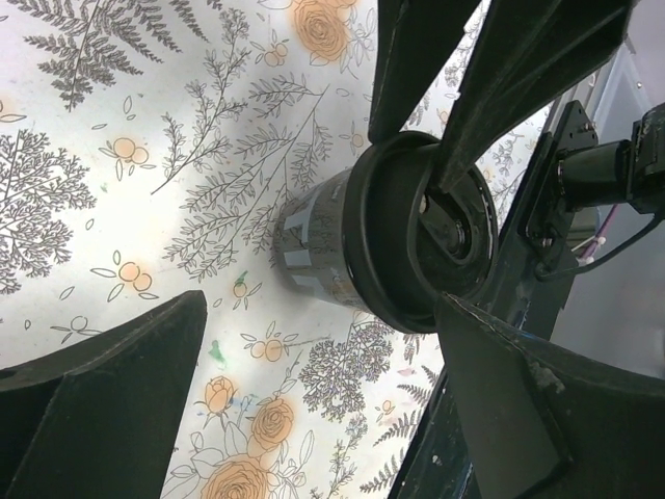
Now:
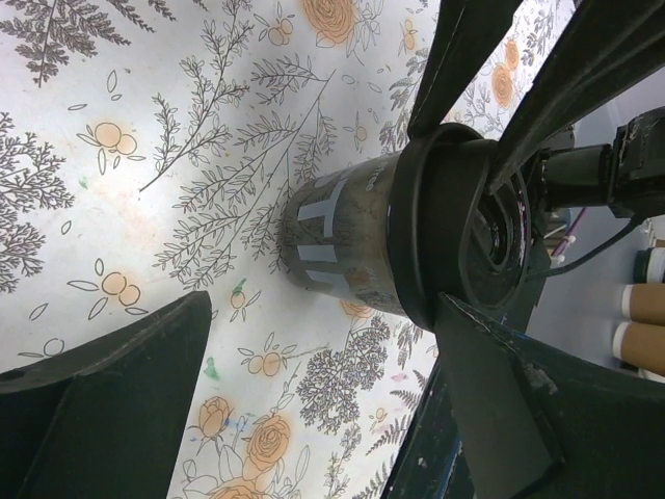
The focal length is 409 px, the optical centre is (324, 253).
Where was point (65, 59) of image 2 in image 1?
[90, 89]
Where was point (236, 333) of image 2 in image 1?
[239, 319]
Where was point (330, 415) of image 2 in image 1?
[334, 403]
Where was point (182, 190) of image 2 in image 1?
[187, 193]
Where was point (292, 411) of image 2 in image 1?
[295, 395]
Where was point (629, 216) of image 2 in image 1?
[652, 212]
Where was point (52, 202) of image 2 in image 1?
[78, 203]
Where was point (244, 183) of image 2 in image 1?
[244, 186]
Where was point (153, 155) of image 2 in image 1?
[162, 164]
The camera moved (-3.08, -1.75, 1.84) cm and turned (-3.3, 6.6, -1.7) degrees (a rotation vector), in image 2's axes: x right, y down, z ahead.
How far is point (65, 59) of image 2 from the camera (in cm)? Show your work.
Match in image 1: (90, 89)
Lens distortion: small
Without the rotation = (90, 89) rotated by (3.3, -6.6, 1.7) degrees = (21, 38)
Shift in x = 21 - 65 = -44 px
Pixels from centre = 21 - 324 = -303 px
Depth = (focal length · move right - pixels from centre · move ahead) / shift = (409 · (-3.08) - (-303) · 1.84) / (-44) = (-1259.72 - (-557.52)) / (-44) = -702.2 / (-44) = 16.0 cm
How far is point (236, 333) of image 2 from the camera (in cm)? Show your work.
Match in image 1: (239, 319)
Lens distortion: small
Without the rotation = (239, 319) rotated by (3.3, -6.6, 1.7) degrees = (188, 293)
Shift in x = 188 - 236 = -48 px
Pixels from centre = 188 - 324 = -136 px
Depth = (focal length · move right - pixels from centre · move ahead) / shift = (409 · (-3.08) - (-136) · 1.84) / (-48) = (-1259.72 - (-250.24)) / (-48) = -1009.48 / (-48) = 21.0 cm
